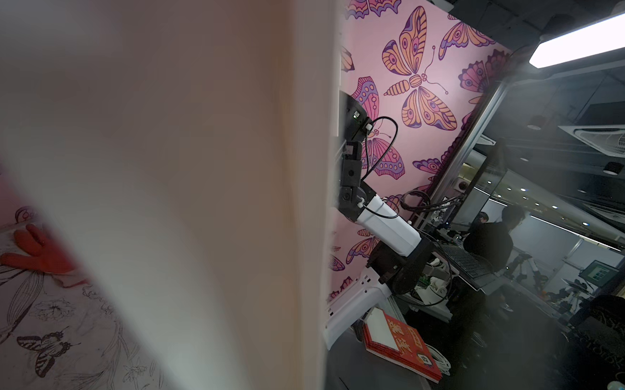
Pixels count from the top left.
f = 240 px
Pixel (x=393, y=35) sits 26 in from the camera.
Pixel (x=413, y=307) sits 48 in from the camera.
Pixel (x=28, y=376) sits 14 in from the camera.
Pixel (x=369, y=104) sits 27 in from the camera.
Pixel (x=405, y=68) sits 26 in from the camera.
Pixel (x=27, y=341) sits 16 in from the camera.
